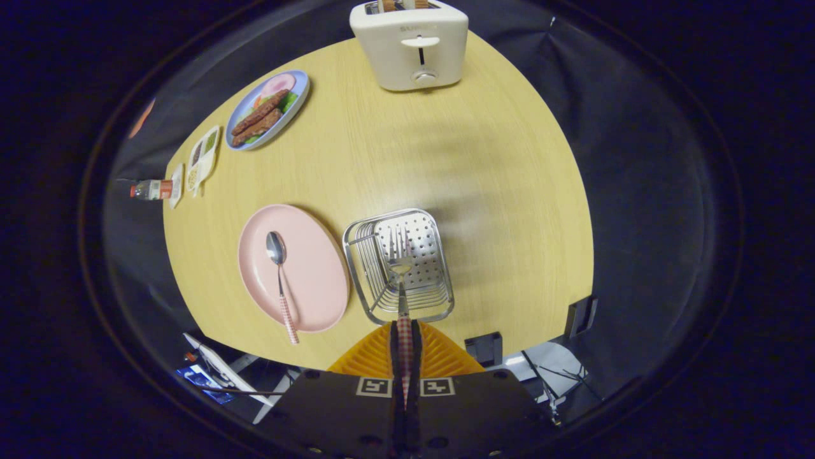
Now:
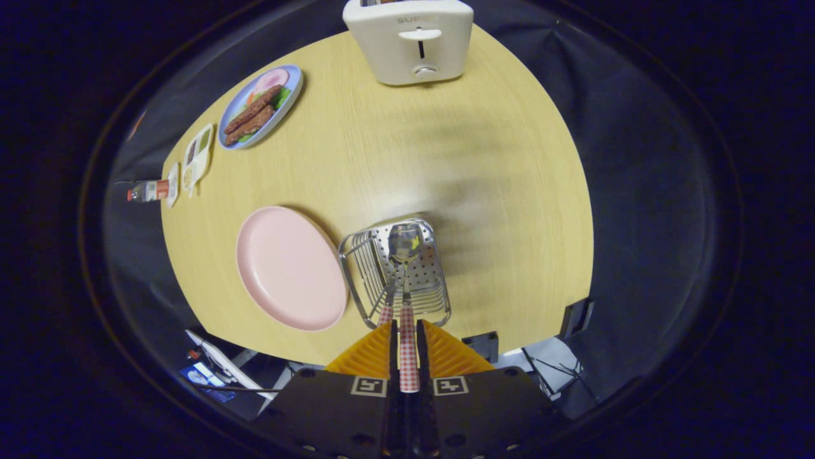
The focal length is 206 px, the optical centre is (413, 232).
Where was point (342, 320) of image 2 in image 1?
[342, 319]
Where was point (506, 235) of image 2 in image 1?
[506, 234]
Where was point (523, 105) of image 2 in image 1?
[519, 110]
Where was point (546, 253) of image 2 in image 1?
[546, 252]
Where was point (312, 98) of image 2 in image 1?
[318, 102]
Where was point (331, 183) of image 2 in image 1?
[336, 183]
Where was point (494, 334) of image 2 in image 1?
[497, 334]
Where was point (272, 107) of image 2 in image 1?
[280, 110]
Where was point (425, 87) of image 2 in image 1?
[425, 93]
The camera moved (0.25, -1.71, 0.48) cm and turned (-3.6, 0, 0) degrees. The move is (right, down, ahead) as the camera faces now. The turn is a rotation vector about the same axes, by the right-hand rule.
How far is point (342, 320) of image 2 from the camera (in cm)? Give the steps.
Match in image 1: (342, 319)
Lens distortion: too large to triangulate
Depth by eye ≈ 27.3 cm
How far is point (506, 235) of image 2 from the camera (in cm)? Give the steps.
Match in image 1: (506, 234)
Lens distortion: small
Without the rotation = (506, 234) rotated by (3.6, 0, 0) degrees = (506, 221)
Shift in y = 221 - 235 = -14 px
Pixels from centre = 221 - 232 = -11 px
Depth = (focal length * move down - pixels from centre * move ahead) / shift = (206 * (-1.71) - (-11) * 0.48) / (-14) = (-352.26 - (-5.28)) / (-14) = -346.98 / (-14) = 24.8 cm
